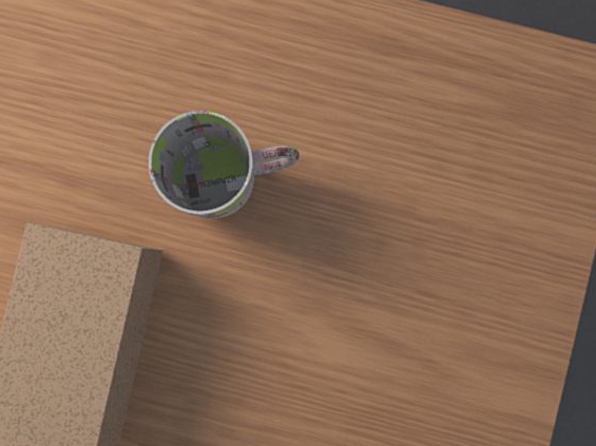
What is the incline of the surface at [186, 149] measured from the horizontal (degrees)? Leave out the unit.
85
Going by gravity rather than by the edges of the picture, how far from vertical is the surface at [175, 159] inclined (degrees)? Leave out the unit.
4
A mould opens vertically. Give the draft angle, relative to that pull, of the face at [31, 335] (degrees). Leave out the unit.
90
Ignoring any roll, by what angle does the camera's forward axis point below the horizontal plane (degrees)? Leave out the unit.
86
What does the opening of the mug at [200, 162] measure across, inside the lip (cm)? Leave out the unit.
7.8
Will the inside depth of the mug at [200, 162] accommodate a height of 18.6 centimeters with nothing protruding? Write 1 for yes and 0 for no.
0
